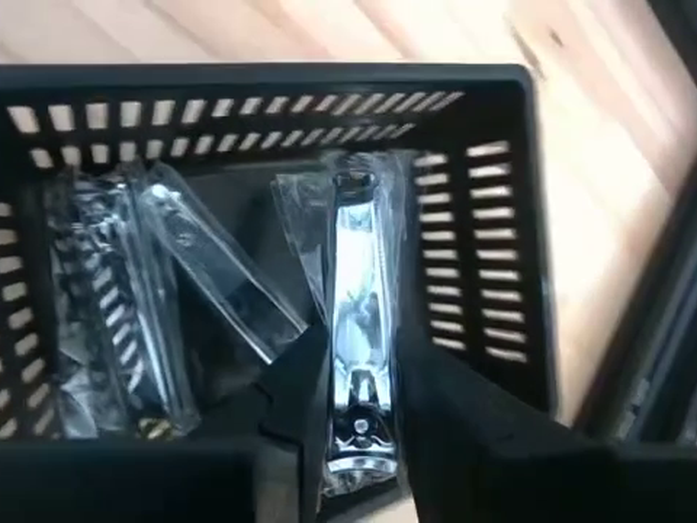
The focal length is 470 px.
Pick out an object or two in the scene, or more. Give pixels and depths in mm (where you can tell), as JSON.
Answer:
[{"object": "black bin", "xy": [487, 218], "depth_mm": 162}, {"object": "clear wrapper", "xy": [353, 276]}]

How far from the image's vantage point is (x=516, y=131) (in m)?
0.148

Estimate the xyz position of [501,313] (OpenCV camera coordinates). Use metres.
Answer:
(0.053, 0.018, 0.166)

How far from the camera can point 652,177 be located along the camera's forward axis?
0.268m

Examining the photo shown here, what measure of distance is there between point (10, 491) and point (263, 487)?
0.020m

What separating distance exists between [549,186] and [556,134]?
0.084ft

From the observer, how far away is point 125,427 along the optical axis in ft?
0.435

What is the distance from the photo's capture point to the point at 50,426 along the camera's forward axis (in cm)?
12.4

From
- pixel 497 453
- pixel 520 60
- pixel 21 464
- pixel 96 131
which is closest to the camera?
pixel 21 464

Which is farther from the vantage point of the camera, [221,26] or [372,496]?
[221,26]

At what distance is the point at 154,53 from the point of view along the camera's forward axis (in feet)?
0.473

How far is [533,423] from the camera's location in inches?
2.53

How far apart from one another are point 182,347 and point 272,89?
0.082 metres

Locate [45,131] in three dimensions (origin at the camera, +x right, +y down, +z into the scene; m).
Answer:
(-0.067, -0.029, 0.101)

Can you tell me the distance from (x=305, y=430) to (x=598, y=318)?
23.1 cm

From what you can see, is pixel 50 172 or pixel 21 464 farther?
pixel 50 172

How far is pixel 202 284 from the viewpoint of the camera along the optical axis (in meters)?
0.144

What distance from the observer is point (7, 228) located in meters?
0.118
